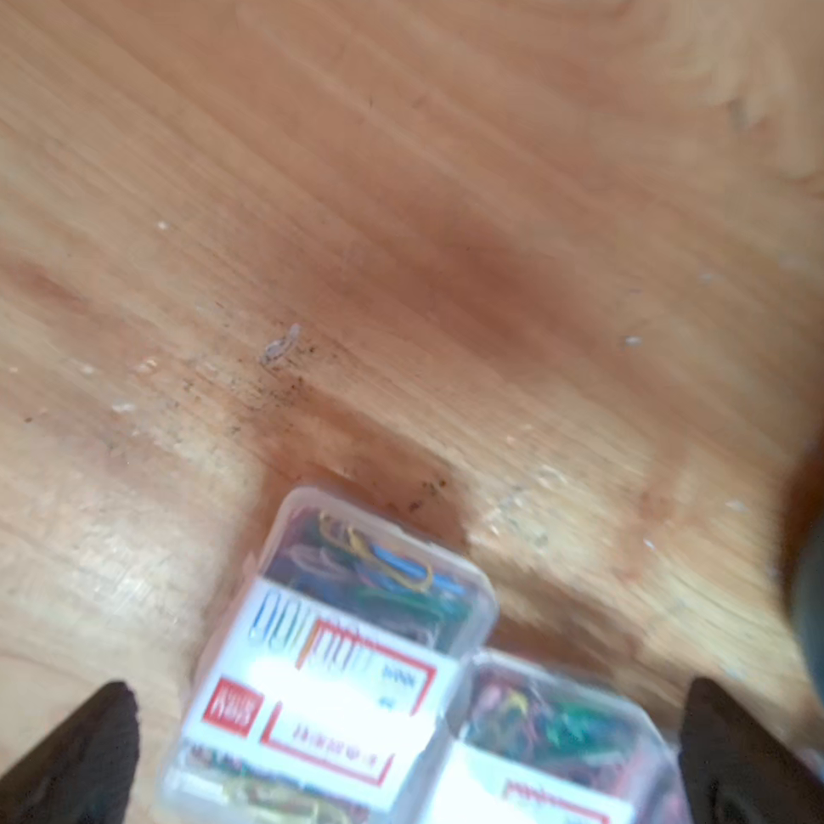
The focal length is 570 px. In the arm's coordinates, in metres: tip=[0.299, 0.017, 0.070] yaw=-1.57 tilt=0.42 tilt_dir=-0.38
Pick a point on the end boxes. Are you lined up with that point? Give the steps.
End boxes: pixel (334, 671)
Spot straight below the gripper: (389, 635)
Error right in the image ≈ -0.012 m
Error up in the image ≈ -0.006 m
Image right, in the arm's axes = (cos(yaw), sin(yaw)) = (cos(-1.57), sin(-1.57)) = (0.001, -1.000)
Image up, in the arm's axes = (-sin(yaw), cos(yaw)) = (1.000, 0.001)
Move = error right * image right + error up * image up = -0.012 * (0.001, -1.000) + (-0.006) * (1.000, 0.001) = (-0.006, 0.012) m
Target = tip + move = (0.299, 0.017) + (-0.006, 0.012) = (0.293, 0.029) m
Length of the move = sqrt((-0.006)^2 + 0.012^2) = 0.013 m
Lined up (within 0.02 m)? 0.013 < 0.02, so yes
